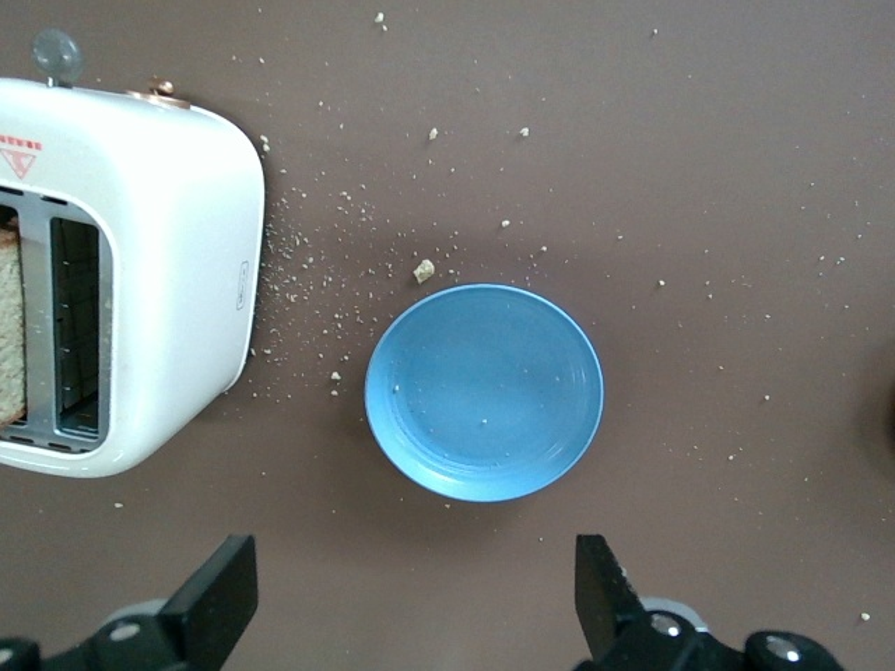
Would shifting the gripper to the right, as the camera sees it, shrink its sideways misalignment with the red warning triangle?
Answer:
no
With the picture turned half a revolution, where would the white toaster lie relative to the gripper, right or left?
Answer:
right
